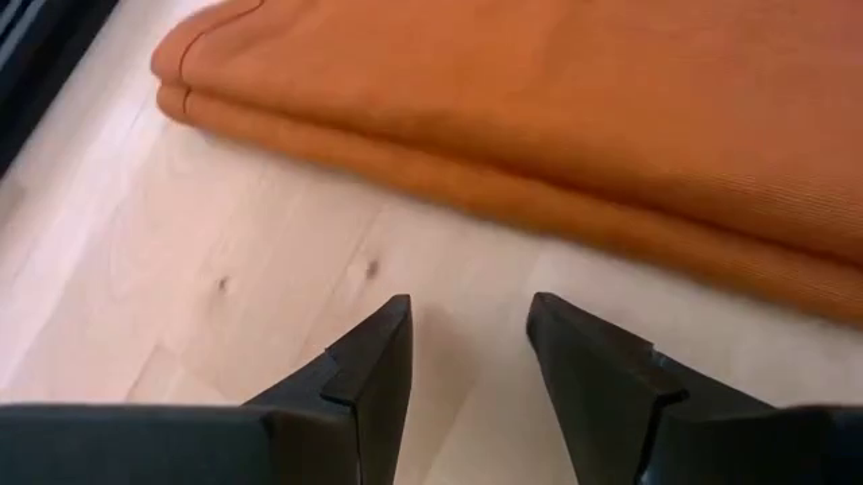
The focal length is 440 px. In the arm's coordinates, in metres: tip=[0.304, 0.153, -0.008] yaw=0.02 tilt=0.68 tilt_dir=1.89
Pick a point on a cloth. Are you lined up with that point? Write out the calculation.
Cloth: at (637, 127)
Spot straight below the gripper: (475, 322)
Gap right in the picture: about 0.041 m
Gap up in the picture: about 0.044 m
Picture right, in the arm's axes = (cos(yaw), sin(yaw)) = (cos(0.02), sin(0.02)) = (1.000, 0.020)
Picture up, in the arm's axes = (-sin(yaw), cos(yaw)) = (-0.020, 1.000)
Move = gap right * picture right + gap up * picture up = 0.041 * (1.000, 0.020) + 0.044 * (-0.020, 1.000) = (0.040, 0.045) m
Target = tip + move = (0.304, 0.153) + (0.040, 0.045) = (0.344, 0.198) m
Distance to move = sqrt(0.040^2 + 0.045^2) = 0.060 m
Lined up (within 0.02 m)? 0.060 >= 0.02, so no
